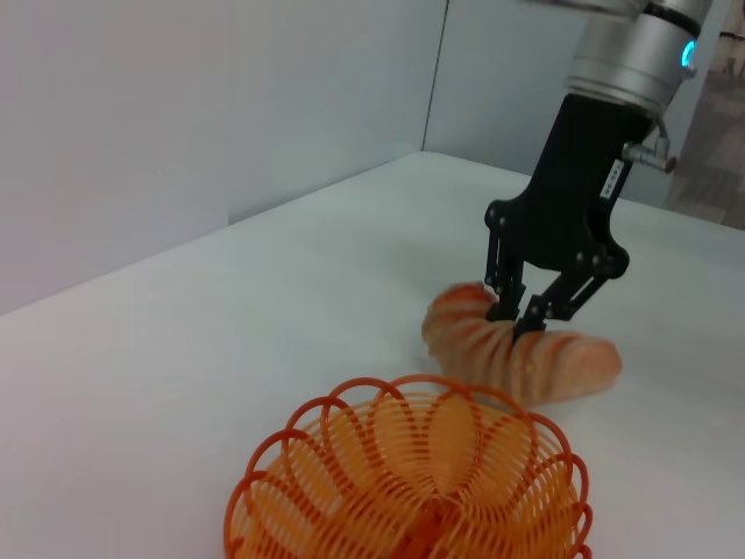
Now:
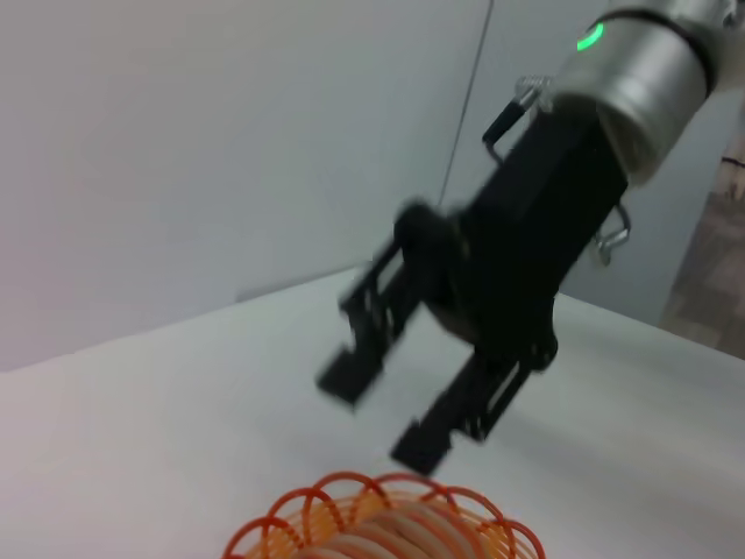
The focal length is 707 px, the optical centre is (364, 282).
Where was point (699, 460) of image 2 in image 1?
[714, 335]
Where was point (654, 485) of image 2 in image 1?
[671, 362]
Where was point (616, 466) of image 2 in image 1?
[631, 348]
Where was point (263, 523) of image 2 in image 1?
[283, 434]
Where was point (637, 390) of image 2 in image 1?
[647, 272]
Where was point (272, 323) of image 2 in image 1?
[272, 240]
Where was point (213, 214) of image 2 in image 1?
[197, 132]
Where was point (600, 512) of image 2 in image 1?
[618, 394]
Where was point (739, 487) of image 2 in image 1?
out of view
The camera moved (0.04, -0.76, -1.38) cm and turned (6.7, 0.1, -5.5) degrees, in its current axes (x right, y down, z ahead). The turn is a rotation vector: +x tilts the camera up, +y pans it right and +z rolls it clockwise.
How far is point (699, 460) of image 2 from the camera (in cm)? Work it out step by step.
In image 1: (714, 335)
Lens distortion: small
With the camera's turn undone = (714, 335) rotated by (-6.7, -0.1, 5.5) degrees = (708, 453)
Disparity in x = 708 - 699 = 9 px, too small to triangulate
Depth ≈ 52.4 cm
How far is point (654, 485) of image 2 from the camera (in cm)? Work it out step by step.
In image 1: (671, 362)
Lens distortion: small
With the camera's turn undone = (671, 362) rotated by (-6.7, -0.1, 5.5) degrees = (663, 477)
Disparity in x = 663 - 654 = 9 px, too small to triangulate
Depth ≈ 48.0 cm
